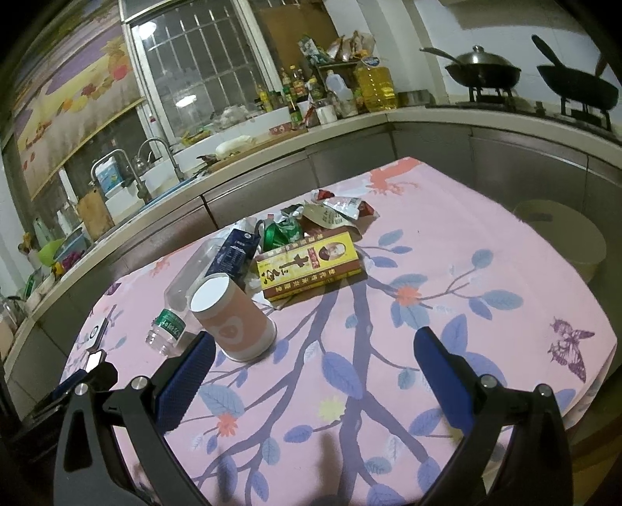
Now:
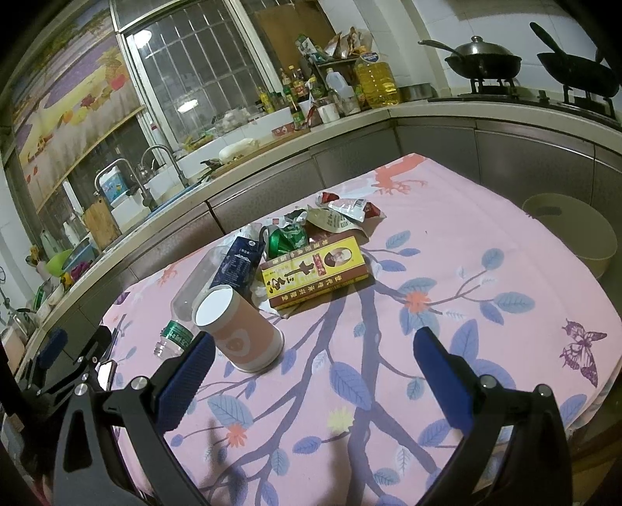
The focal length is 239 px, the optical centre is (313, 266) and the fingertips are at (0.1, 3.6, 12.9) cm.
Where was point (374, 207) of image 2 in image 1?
[368, 206]
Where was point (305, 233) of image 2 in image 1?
[300, 228]
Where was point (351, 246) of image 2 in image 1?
[345, 242]
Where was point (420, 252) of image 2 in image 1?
[412, 250]
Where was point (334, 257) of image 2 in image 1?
[328, 251]
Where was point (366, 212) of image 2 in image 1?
[360, 210]
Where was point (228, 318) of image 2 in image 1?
[223, 304]
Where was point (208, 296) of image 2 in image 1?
[204, 283]
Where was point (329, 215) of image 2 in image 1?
[325, 211]
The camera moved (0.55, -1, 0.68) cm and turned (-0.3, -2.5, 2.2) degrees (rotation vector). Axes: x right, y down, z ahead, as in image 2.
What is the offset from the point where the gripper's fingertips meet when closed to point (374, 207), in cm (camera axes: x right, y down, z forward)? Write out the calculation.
In image 1: (368, 206)
Lens distortion: small
With the camera's turn undone = (368, 206) rotated by (0.3, 2.5, -2.2) degrees = (377, 202)
Shift in y = 202 − 207 = -5 px, too small to triangulate
Depth by eye ≈ 34.9 cm
Right of the camera ≈ 9.3 cm
Down from the camera ≈ -8.9 cm
Offset = (right, down, depth) − fingertips = (9.3, -8.9, 34.9) − (0.1, 3.6, 12.9) = (9.2, -12.5, 22.0) cm
Is that point where the fingertips would close? no
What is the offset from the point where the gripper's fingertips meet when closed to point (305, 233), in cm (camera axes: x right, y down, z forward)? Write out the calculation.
In image 1: (300, 228)
Lens distortion: small
With the camera's turn undone = (300, 228) rotated by (0.3, 2.5, -2.2) degrees = (309, 227)
Shift in y = 227 − 233 = -6 px, too small to triangulate
Depth by eye ≈ 32.1 cm
Right of the camera = (x − centre x) × depth ÷ focal length = (305 − 313) × 32.1 ÷ 239 = -1.1 cm
Down from the camera = (y − centre y) × depth ÷ focal length = (233 − 266) × 32.1 ÷ 239 = -4.4 cm
Offset = (right, down, depth) − fingertips = (-1.1, -4.4, 32.1) − (0.1, 3.6, 12.9) = (-1.2, -8.0, 19.2) cm
Is that point where the fingertips would close? no
